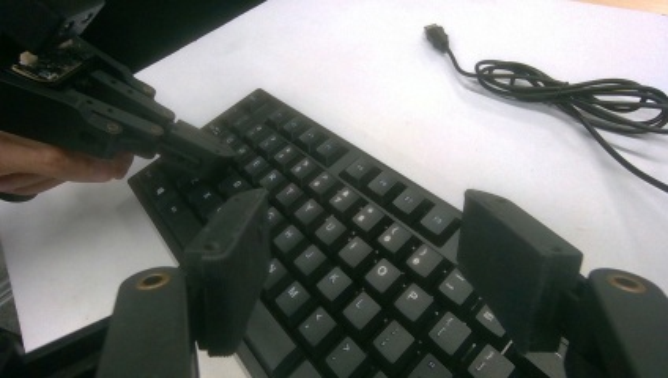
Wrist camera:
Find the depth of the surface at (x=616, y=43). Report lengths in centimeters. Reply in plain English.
That's 27.1 cm.
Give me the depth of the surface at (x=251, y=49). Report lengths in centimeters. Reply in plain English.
I'd say 37.8 cm.
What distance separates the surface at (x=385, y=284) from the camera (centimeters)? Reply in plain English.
Somewhere near 16.0 cm.
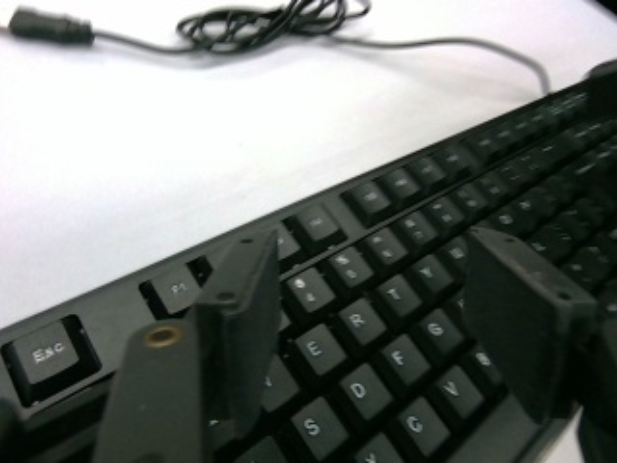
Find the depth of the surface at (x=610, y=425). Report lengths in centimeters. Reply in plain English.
That's 5.6 cm.
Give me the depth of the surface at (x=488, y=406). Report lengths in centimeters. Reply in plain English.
I'd say 14.4 cm.
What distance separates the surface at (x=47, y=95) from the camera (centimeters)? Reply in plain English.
Somewhere near 20.1 cm.
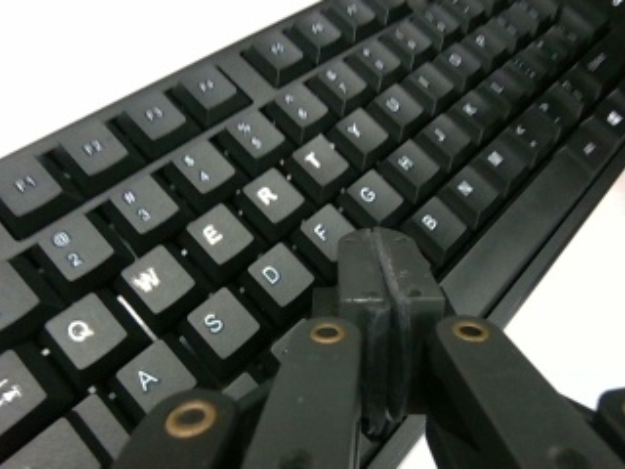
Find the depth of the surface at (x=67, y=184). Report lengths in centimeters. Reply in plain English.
That's 11.5 cm.
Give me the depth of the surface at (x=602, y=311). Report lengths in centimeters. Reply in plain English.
I'd say 14.6 cm.
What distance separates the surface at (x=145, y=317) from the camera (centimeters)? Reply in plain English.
Somewhere near 10.4 cm.
